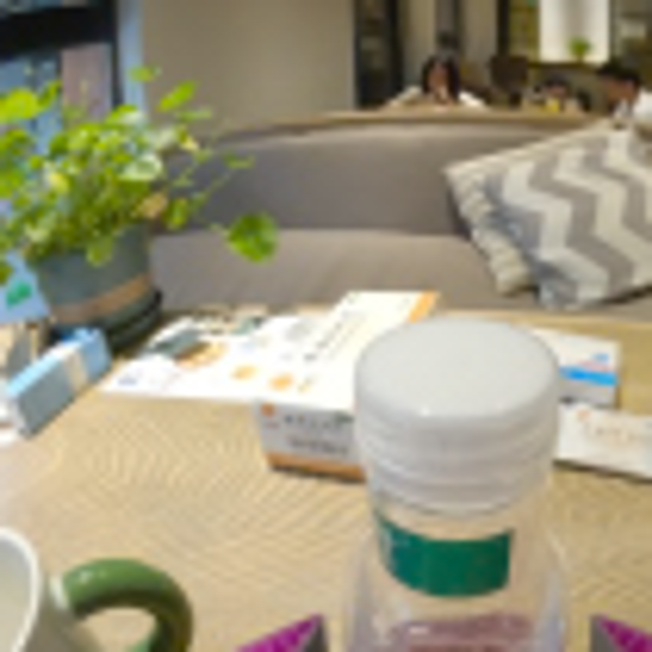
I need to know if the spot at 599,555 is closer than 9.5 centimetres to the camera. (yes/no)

No.

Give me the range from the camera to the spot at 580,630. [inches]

7.6 inches.

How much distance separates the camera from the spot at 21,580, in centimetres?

17.7 centimetres.

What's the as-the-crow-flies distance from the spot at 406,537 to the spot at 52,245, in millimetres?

490 millimetres.

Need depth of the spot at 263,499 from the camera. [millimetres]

312 millimetres.

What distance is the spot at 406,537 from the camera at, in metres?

0.101 metres.

